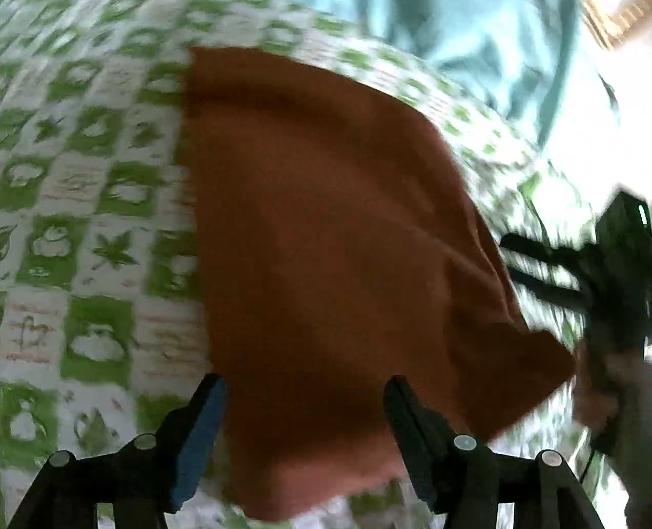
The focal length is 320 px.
Nearer to camera: the surface at (375, 214), or the surface at (67, 382)?
surface at (67, 382)
Tell me how far it is between the surface at (306, 364) and the surface at (568, 235). Use cm. Leave out the unit.
66.4
what depth is the surface at (568, 235) at
Use cm. Leave out the unit.
52.6
